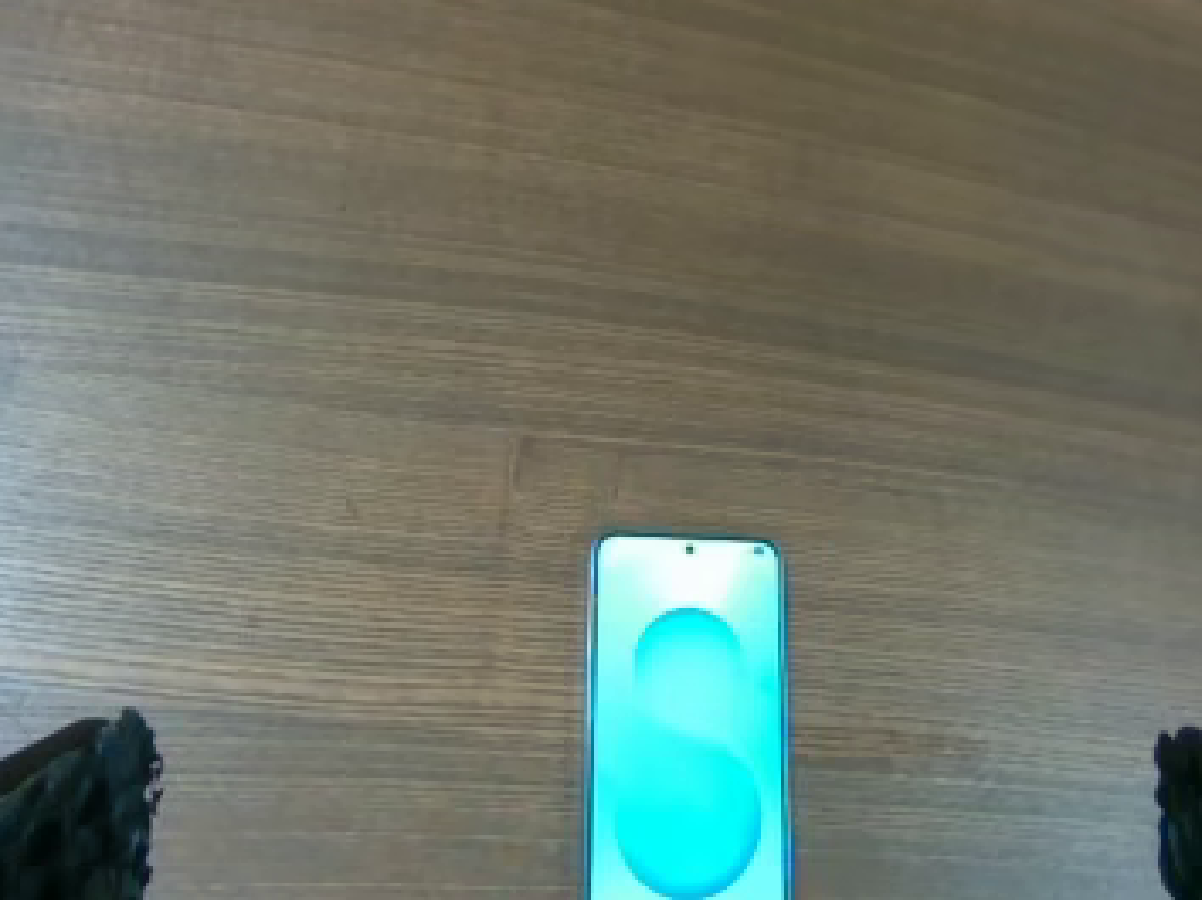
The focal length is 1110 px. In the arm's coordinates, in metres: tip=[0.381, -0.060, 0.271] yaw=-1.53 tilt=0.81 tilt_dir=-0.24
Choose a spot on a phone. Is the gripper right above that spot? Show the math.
Phone: at (684, 759)
Spot straight below the gripper: (428, 758)
Offset right in the picture ≈ 0.084 m
Offset up in the picture ≈ 0.000 m
Picture right, in the arm's axes = (cos(yaw), sin(yaw)) = (cos(-1.53), sin(-1.53)) = (0.041, -0.999)
Picture up, in the arm's axes = (-sin(yaw), cos(yaw)) = (0.999, 0.041)
Move = offset right · picture right + offset up · picture up = 0.084 · (0.041, -0.999) + 0.000 · (0.999, 0.041) = (0.003, -0.084) m
Target = tip + move = (0.381, -0.060) + (0.003, -0.084) = (0.384, -0.144) m
Length of the move = √(0.003² + (-0.084)²) = 0.084 m
Lined up (within 0.02 m)? 0.084 ≥ 0.02, so no
